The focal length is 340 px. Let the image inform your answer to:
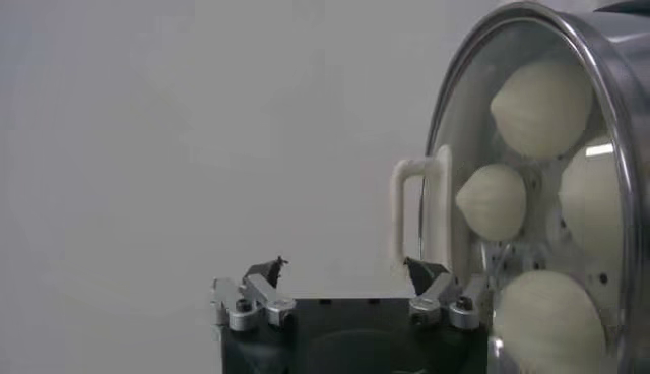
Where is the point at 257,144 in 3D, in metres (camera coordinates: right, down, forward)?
(-0.123, -0.077, 0.593)

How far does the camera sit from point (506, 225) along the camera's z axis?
298mm

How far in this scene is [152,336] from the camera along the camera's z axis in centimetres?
57.3

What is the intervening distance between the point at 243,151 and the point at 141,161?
178mm

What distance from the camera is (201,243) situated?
0.58 meters

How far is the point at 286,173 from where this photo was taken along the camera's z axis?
59.4 centimetres

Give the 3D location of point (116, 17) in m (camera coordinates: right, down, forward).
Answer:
(-0.373, -0.301, 0.585)

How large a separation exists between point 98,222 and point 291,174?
1.142ft

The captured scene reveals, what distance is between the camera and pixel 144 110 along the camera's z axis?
0.58 m

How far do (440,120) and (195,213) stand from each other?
43.5 centimetres

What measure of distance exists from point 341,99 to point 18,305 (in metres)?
0.66

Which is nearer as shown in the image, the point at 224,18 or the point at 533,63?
the point at 533,63

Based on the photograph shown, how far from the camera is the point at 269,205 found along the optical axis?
59.1 cm

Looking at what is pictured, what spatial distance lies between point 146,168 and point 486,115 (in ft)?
1.77

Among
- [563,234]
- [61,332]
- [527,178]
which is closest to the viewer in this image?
[563,234]

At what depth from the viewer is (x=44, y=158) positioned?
1.893 feet

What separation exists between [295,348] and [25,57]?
737 millimetres

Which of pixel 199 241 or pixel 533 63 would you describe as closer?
pixel 533 63

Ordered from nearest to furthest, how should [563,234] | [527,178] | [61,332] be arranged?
[563,234], [527,178], [61,332]

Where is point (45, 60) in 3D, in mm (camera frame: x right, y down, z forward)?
(-493, -224, 580)

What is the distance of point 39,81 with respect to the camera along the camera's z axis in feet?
1.90

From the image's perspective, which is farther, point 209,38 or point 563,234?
point 209,38

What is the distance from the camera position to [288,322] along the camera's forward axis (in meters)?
0.15
